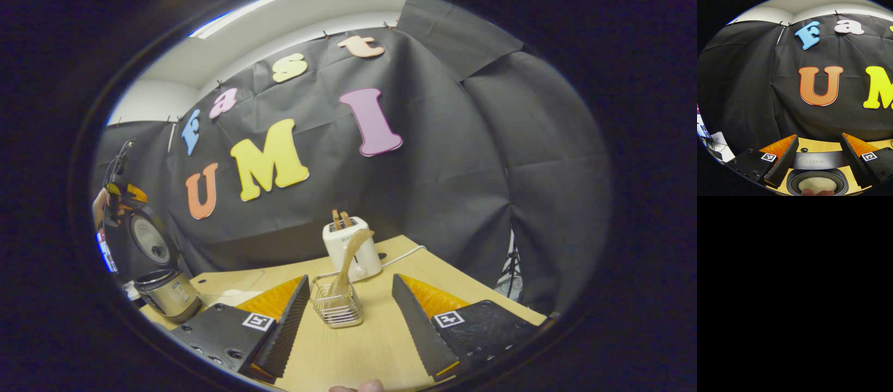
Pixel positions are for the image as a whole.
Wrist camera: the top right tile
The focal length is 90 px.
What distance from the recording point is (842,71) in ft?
1.395

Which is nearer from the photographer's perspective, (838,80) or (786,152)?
(786,152)

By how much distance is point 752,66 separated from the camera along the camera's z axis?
0.614 m

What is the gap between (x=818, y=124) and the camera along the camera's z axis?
21.91 inches

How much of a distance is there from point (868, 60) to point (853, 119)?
1.370 ft

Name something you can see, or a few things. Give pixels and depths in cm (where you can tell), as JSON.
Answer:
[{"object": "lit screen", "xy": [698, 121]}, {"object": "rice cooker", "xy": [817, 178]}, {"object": "wooden table", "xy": [821, 146], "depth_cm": 52.0}]

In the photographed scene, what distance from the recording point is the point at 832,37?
0.411 m

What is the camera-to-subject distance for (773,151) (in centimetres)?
8.8

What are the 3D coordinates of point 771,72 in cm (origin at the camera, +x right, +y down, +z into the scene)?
(-22.1, -24.0, 71.3)

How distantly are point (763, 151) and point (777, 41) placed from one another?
3.021ft

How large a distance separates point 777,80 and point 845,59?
523mm

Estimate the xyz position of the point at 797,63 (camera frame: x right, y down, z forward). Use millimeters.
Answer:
(5, -297, 610)

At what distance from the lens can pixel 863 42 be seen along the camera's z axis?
0.288 metres

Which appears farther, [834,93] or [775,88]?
[775,88]

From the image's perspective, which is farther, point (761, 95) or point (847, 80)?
point (761, 95)

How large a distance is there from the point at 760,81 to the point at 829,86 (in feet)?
1.775

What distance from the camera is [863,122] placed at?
0.381 m

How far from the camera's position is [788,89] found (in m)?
0.645
